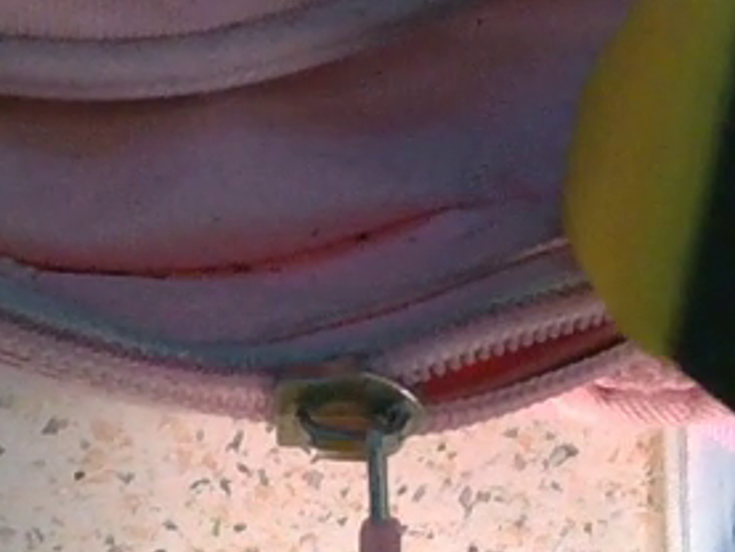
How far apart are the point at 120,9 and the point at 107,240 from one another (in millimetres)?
31

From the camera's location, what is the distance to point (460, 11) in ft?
0.498

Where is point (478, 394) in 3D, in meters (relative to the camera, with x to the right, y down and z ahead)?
(0.013, 0.014, 0.120)

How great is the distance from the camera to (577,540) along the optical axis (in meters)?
0.190

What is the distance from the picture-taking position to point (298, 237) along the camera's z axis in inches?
5.48

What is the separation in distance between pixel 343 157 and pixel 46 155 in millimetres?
40

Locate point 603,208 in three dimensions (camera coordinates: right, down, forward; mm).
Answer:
(18, -5, 80)

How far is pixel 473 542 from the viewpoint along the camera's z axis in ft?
0.598

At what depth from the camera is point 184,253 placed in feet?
0.448

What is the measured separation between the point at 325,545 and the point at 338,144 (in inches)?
2.72

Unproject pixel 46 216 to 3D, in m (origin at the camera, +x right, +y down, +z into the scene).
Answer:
(-0.042, -0.008, 0.136)

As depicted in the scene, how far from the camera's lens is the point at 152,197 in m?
0.138

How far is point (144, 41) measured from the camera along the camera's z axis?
141 millimetres

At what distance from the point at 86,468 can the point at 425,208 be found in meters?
0.066

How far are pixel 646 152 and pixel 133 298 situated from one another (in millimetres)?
79

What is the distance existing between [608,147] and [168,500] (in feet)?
0.347

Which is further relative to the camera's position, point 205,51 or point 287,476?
point 287,476

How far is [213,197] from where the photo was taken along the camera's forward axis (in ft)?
0.455

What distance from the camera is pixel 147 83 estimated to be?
0.140m
